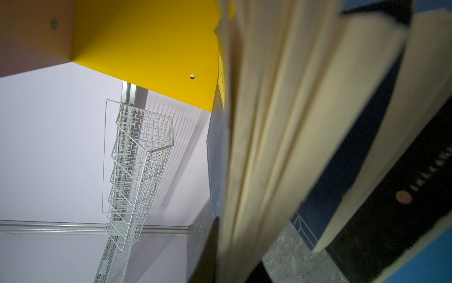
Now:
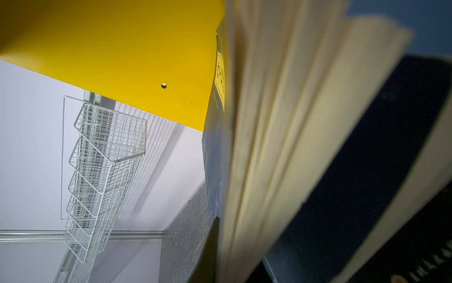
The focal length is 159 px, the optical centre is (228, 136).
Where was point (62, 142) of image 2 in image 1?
[103, 141]
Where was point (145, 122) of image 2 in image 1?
[171, 119]
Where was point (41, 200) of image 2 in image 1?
[87, 194]
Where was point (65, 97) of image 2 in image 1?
[107, 100]
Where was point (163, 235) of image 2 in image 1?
[189, 230]
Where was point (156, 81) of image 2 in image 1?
[186, 73]
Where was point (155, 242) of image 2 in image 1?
[181, 236]
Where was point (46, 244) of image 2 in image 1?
[91, 235]
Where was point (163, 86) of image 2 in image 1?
[191, 77]
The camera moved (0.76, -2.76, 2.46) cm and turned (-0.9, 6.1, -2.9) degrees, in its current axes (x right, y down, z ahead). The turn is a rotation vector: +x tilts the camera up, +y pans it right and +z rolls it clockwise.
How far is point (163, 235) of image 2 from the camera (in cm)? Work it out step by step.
Same point in image 1: (189, 230)
Lens distortion: small, but non-square pixels can throw off triangulation
Depth by eye ≈ 87.1 cm
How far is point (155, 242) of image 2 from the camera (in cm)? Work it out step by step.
Same point in image 1: (181, 236)
Lens distortion: small, but non-square pixels can throw off triangulation
Depth by eye ≈ 89.0 cm
